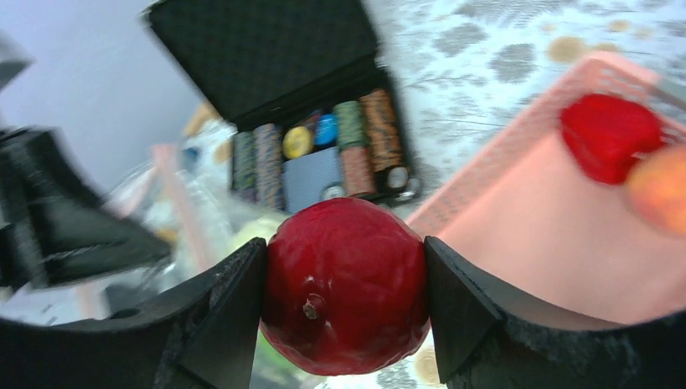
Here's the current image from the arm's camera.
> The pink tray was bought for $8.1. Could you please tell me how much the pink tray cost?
The pink tray cost $8.1.
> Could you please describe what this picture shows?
A black gripper holds a round, shiny red object above a patterned surface with an open black case of round chips, a pink tray holding a red item and an orange one, and a clear plastic bag.
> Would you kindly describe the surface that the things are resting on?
They are resting on a pale surface with a grey and tan pattern.
> How far do you reckon the surface at (647,106) is from the surface at (354,94)? Reply in plain English.
distance from the surface at (647,106) to the surface at (354,94) is roughly 34.6 centimeters
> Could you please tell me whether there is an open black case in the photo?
Yes, there is an open black case in the photo.
